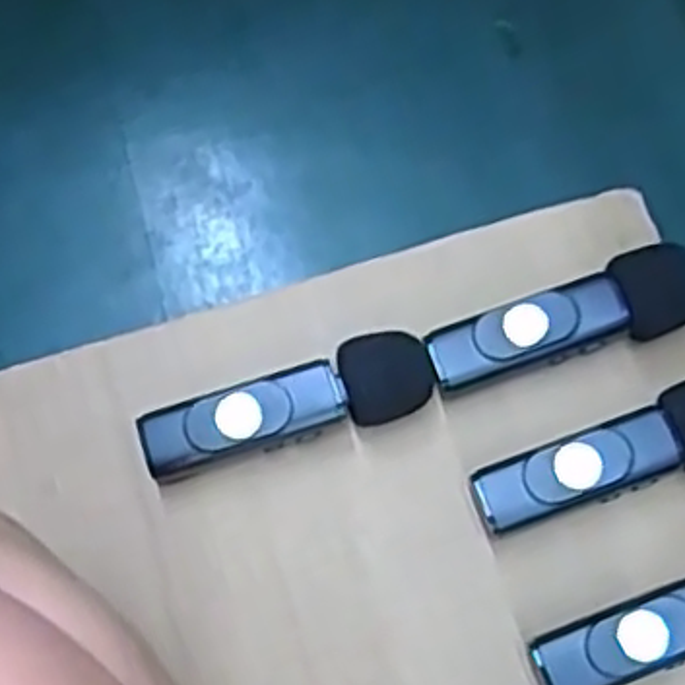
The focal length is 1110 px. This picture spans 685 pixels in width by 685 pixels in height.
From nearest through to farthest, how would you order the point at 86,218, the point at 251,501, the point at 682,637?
the point at 682,637 < the point at 251,501 < the point at 86,218

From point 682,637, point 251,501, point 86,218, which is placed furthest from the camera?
point 86,218

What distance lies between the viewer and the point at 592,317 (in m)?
0.249

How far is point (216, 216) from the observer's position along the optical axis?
0.278 meters

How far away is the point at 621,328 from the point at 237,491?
0.095 metres

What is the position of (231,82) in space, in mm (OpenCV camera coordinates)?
(-29, -68, 293)

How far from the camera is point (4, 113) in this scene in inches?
11.41

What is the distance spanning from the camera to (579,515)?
250 mm

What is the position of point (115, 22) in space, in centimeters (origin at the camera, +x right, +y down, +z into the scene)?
(-6.0, -8.5, 29.9)

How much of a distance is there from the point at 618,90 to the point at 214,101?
0.340ft

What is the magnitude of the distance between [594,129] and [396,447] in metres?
0.097

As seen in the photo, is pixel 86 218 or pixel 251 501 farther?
pixel 86 218

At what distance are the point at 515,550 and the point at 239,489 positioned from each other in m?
0.064

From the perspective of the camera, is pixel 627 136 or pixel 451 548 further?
pixel 627 136

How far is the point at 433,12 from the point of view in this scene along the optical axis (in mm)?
295

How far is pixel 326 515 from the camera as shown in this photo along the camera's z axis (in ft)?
0.820

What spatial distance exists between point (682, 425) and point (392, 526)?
0.067 metres

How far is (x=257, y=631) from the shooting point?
24.1 centimetres

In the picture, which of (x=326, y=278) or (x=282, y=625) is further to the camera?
(x=326, y=278)

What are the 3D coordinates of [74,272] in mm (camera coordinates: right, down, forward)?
(-65, -17, 273)

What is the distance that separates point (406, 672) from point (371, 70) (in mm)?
152

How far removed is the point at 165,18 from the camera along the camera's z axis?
29.9 centimetres

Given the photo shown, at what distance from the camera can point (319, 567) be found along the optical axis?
24.6 cm
